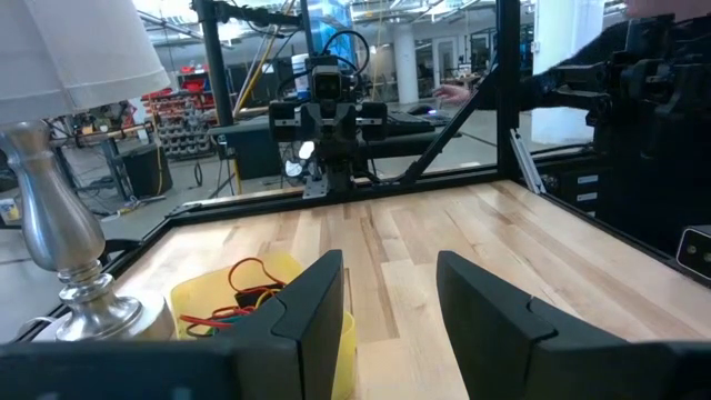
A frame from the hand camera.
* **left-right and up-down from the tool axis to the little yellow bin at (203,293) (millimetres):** left by 164, then down by 149
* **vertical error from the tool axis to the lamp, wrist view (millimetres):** up by 61
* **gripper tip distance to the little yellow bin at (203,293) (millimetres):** 301
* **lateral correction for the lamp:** left
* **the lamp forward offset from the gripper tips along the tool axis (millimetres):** 170
